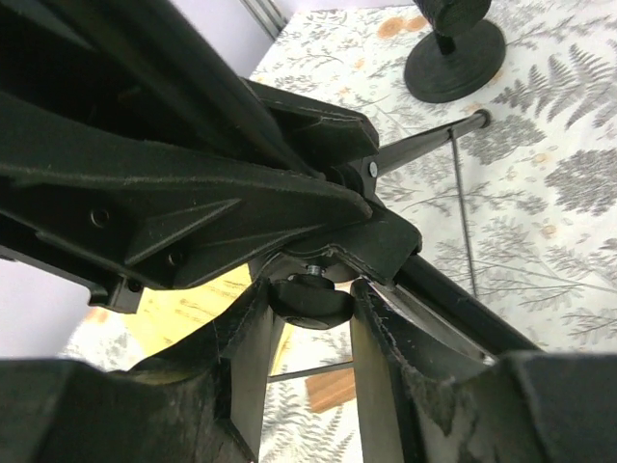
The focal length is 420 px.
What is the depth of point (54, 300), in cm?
65.5
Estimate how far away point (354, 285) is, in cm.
13.7
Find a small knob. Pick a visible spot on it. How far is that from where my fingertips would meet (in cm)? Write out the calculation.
Where the fingertips would meet: pixel (311, 287), depth ≈ 14.9 cm
Small knob: pixel (312, 298), depth ≈ 13.1 cm
Forward = object depth - fingertip depth = 13.1 - 14.9 = -1.8 cm
Right of the fingertips ≈ 0.1 cm
Down from the fingertips ≈ 0.1 cm
Distance = sqrt(forward^2 + right^2 + down^2) = sqrt((-1.8)^2 + 0.1^2 + 0.1^2) = 1.8 cm
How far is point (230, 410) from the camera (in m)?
0.083
